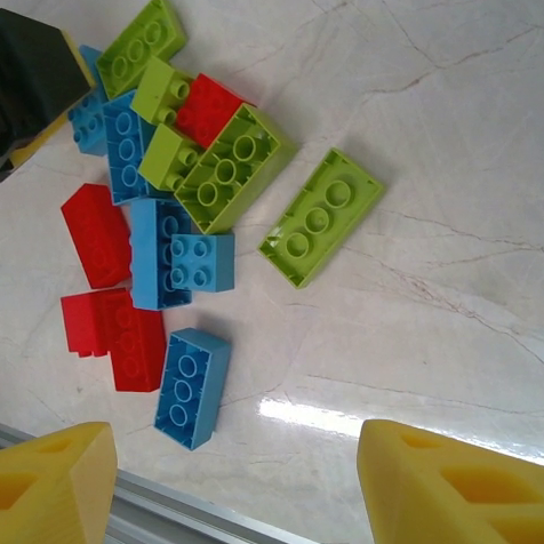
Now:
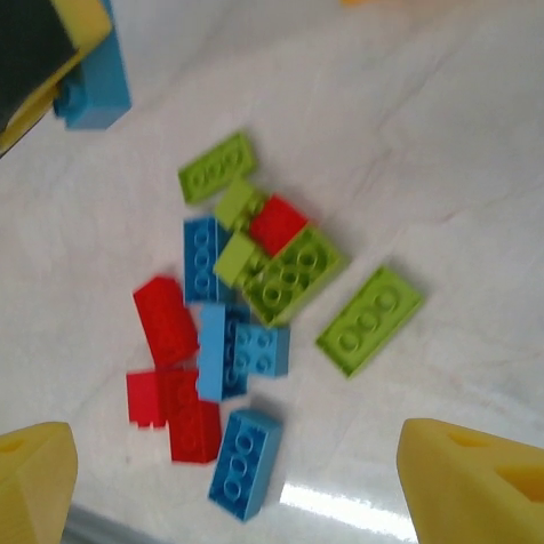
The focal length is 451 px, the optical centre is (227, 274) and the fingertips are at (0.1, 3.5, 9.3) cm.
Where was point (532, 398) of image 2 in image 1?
[509, 298]
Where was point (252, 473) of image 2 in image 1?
[197, 398]
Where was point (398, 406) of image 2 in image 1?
[356, 315]
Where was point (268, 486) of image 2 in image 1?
[219, 409]
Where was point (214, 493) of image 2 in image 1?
[160, 421]
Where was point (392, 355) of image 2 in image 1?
[349, 257]
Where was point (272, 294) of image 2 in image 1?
[207, 194]
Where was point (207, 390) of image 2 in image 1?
[145, 311]
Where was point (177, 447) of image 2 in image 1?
[120, 374]
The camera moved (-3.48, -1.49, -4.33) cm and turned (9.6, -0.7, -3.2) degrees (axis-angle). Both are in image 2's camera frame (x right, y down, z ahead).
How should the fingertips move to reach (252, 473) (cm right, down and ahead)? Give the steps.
Same point in image 1: (197, 398)
Lens distortion: small
With the camera's turn undone = (197, 398) rotated by (-9.6, 0.7, 3.2) degrees = (191, 482)
Shift in x = 191 - 252 = -61 px
Pixels from centre = 191 - 227 = -36 px
Depth = (focal length · move right - pixels from centre · move ahead) / shift = (451 · (-3.48) - (-36) · (-4.33)) / (-61) = (-1569.48 - 155.88) / (-61) = -1725.36 / (-61) = 28.3 cm
Right of the camera = (x - centre x) · depth / focal length = (252 - 227) · 28.3 / 451 = 1.6 cm
Down from the camera = (y - centre y) · depth / focal length = (473 - 274) · 28.3 / 451 = 12.5 cm
Offset = (right, down, depth) - fingertips = (1.6, 12.5, 28.3) - (0.1, 3.5, 9.3) = (1.5, 9.0, 19.0) cm
Is that point where the fingertips would close? no
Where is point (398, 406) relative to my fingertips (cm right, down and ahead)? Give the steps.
Same point in image 1: (356, 315)
Lens distortion: small
With the camera's turn undone = (356, 315) rotated by (-9.6, 0.7, 3.2) degrees = (361, 401)
Shift in x = 361 - 398 = -37 px
Pixels from centre = 361 - 227 = 134 px
Depth = (focal length · move right - pixels from centre · move ahead) / shift = (451 · (-3.48) - 134 · (-4.33)) / (-37) = (-1569.48 - (-580.22)) / (-37) = -989.26 / (-37) = 26.7 cm
Right of the camera = (x - centre x) · depth / focal length = (398 - 227) · 26.7 / 451 = 10.1 cm
Down from the camera = (y - centre y) · depth / focal length = (406 - 274) · 26.7 / 451 = 7.8 cm
Offset = (right, down, depth) - fingertips = (10.1, 7.8, 26.7) - (0.1, 3.5, 9.3) = (10.0, 4.3, 17.4) cm
Is that point where the fingertips would close? no
